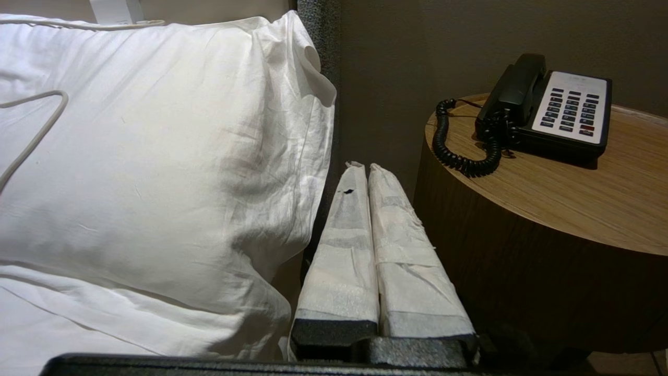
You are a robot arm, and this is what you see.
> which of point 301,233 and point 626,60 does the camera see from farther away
Point 626,60
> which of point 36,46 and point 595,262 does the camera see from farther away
Point 36,46
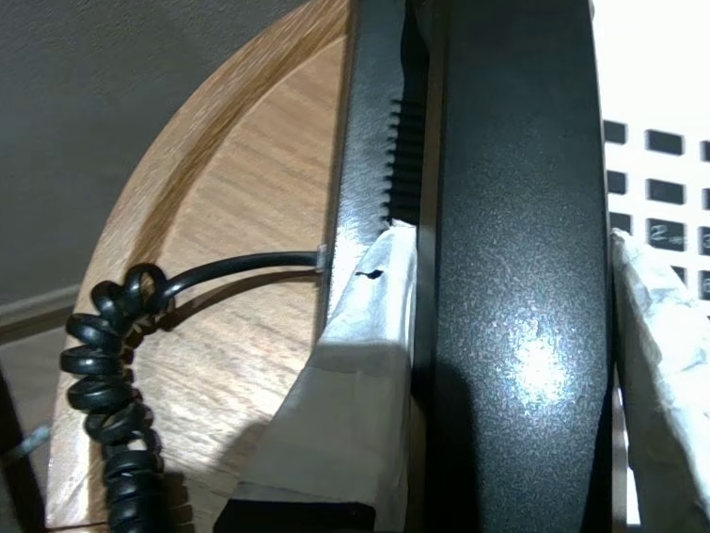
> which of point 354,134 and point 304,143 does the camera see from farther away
Point 304,143
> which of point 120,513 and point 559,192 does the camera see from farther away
Point 120,513
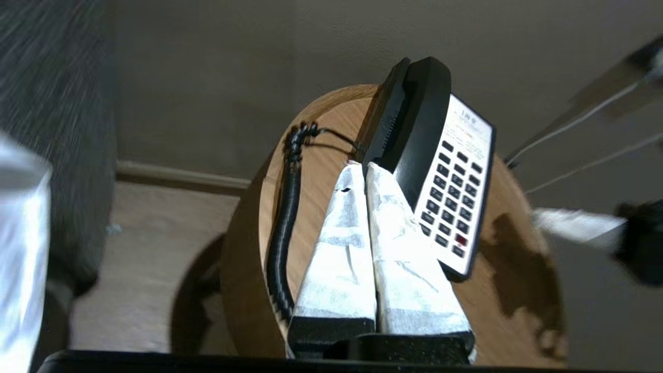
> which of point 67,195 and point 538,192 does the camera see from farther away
Point 538,192
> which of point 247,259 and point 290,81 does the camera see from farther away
Point 290,81
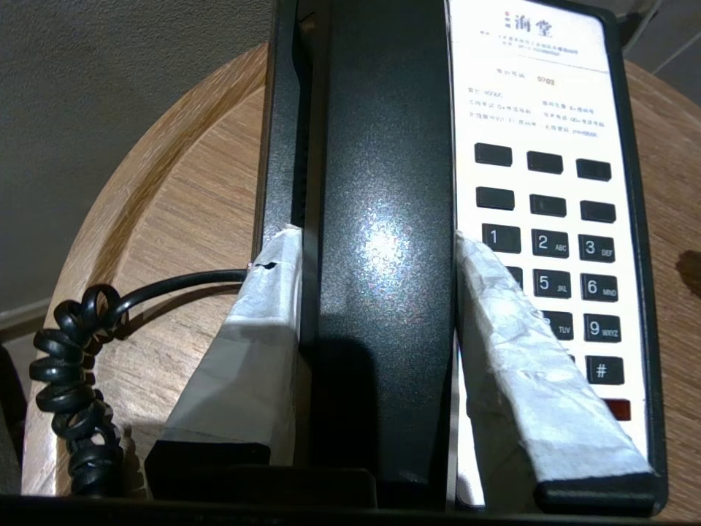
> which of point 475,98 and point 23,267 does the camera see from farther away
Point 23,267
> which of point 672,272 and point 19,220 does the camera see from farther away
Point 19,220
